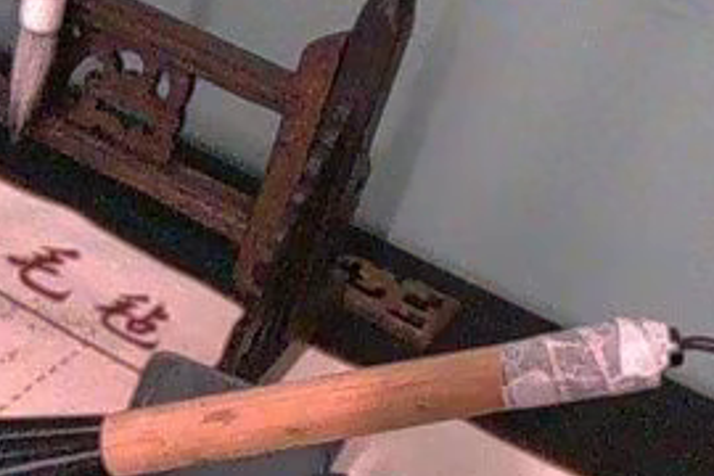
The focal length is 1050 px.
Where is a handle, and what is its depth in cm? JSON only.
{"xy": [614, 358], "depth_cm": 20.4}
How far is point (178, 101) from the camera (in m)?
0.323
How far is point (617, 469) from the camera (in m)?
0.382
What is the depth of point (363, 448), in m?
0.341
